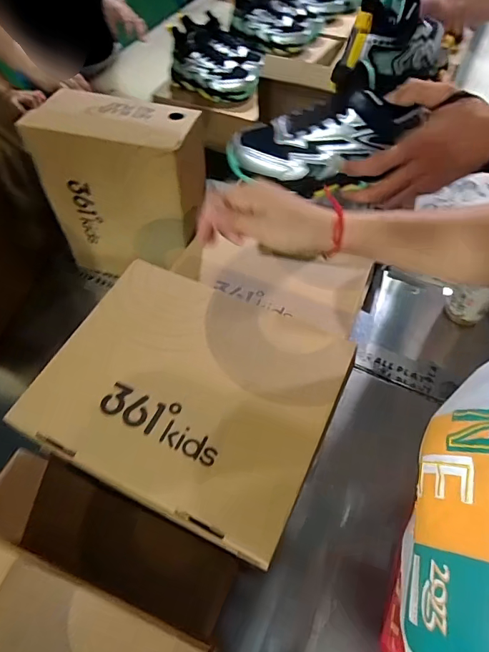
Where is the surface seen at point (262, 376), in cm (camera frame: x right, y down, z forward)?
(1.9, 5.4, 44.6)

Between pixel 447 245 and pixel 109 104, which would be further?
pixel 109 104

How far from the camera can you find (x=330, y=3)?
1328 mm

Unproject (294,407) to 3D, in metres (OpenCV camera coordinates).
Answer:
(0.051, 0.083, 0.422)

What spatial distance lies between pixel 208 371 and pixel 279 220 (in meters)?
0.18

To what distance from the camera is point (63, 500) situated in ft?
1.62

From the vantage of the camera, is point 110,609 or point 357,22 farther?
point 357,22

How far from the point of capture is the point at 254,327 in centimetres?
48.0

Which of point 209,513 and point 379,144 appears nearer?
point 209,513

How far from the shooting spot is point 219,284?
2.179 feet

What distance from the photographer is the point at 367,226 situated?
1.195 ft

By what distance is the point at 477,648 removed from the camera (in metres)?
0.20

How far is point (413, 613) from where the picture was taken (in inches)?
9.34

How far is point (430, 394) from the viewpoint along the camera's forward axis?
687 millimetres

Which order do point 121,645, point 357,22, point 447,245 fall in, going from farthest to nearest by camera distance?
1. point 357,22
2. point 447,245
3. point 121,645

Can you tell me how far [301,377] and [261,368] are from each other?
4.4 cm

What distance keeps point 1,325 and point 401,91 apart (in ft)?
2.28

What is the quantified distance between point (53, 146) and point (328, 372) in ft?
1.69

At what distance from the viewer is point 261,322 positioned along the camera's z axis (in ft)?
1.59

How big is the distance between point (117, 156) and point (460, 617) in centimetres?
63.0

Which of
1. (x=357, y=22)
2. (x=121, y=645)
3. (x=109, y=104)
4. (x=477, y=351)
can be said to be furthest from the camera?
(x=477, y=351)

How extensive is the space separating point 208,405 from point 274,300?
10.21 inches

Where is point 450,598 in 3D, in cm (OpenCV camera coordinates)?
(10.8, 14.4, 22.0)
